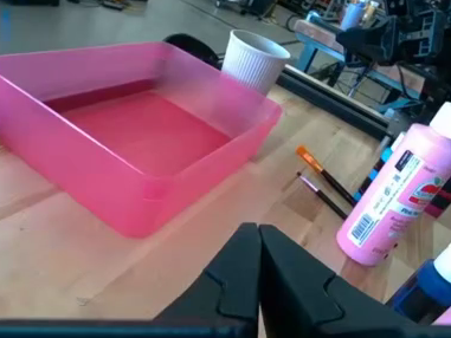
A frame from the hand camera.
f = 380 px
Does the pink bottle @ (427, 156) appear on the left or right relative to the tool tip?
Right
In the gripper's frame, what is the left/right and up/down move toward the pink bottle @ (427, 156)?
16 cm right, then 3 cm down
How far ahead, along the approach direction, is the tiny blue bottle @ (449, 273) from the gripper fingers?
12 cm
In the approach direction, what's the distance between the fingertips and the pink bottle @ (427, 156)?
20 cm
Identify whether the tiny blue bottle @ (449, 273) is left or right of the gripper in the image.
Right
